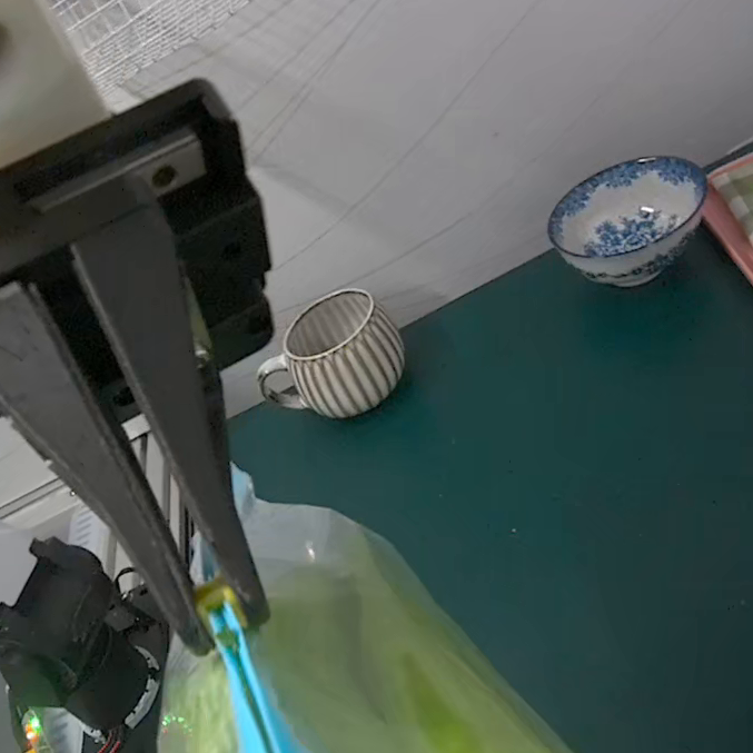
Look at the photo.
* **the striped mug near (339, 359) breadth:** 4 inches
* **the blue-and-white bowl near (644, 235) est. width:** 5 inches
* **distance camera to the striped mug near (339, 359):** 25 inches
